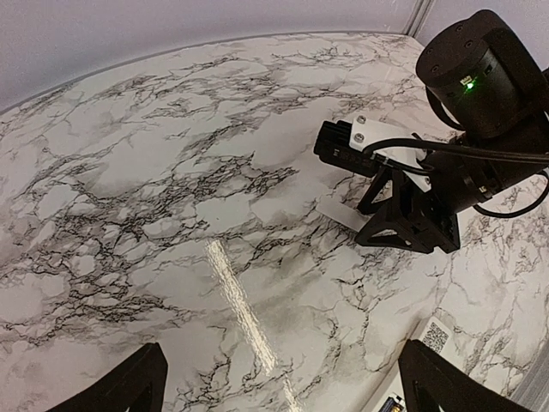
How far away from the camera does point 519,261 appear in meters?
0.326

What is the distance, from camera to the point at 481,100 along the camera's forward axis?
0.133 meters

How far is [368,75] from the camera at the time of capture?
477 mm

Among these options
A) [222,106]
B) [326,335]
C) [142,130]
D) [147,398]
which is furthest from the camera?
[222,106]

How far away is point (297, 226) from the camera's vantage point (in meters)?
0.300

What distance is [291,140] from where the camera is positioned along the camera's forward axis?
36.0 centimetres

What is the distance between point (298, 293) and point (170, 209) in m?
0.155

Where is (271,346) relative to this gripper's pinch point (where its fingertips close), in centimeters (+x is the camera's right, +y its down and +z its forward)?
(-0.8, 6.5, 14.4)

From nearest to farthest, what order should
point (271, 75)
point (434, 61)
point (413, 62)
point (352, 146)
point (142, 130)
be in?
point (434, 61) → point (352, 146) → point (142, 130) → point (271, 75) → point (413, 62)

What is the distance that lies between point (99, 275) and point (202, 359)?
12.7cm

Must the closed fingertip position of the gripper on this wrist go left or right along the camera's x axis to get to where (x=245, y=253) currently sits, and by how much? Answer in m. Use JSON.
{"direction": "left", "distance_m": 0.034}

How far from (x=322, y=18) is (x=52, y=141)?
58.0cm

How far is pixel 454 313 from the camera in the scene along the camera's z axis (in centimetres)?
27.4

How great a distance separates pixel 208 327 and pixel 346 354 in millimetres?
128

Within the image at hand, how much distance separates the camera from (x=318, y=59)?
0.477 metres

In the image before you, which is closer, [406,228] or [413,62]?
[406,228]

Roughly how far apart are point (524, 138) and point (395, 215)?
11.7cm

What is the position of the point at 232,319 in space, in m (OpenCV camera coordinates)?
(-0.042, 0.095, 0.243)

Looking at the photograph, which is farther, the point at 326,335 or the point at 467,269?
the point at 467,269

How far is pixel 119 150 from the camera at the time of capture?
31.4 centimetres

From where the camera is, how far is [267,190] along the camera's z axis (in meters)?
0.317

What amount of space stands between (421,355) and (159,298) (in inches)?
8.99

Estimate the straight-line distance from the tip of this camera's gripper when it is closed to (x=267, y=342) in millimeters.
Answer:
158

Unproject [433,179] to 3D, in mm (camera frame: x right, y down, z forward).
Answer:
(123, -26, 210)

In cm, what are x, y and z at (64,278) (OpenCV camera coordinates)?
(-21.6, 6.6, 23.0)

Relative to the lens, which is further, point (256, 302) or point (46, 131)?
point (46, 131)

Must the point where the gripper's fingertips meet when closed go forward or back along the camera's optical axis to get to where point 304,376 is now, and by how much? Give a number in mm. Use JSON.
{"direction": "forward", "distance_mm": 134}
